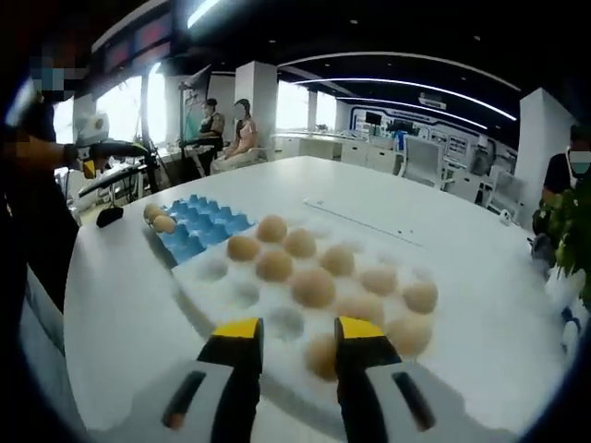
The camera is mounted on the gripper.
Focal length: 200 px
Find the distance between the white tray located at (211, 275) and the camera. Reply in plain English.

Measured from the camera, the white tray located at (211, 275) is 0.194 meters away.

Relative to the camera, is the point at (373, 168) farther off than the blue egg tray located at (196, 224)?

yes

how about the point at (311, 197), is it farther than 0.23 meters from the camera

yes

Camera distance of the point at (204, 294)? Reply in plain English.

The camera depth at the point at (204, 294) is 0.170 meters.

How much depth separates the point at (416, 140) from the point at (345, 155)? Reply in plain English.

The depth of the point at (345, 155) exceeds that of the point at (416, 140) by 1.145 meters.

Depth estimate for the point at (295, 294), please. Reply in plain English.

From the lens, the point at (295, 294) is about 0.176 meters away.

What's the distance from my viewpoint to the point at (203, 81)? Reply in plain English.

The point at (203, 81) lies at roughly 1.179 meters from the camera.

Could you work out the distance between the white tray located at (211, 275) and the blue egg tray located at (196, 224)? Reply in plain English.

The actual distance between the white tray located at (211, 275) and the blue egg tray located at (196, 224) is close to 0.141 meters.

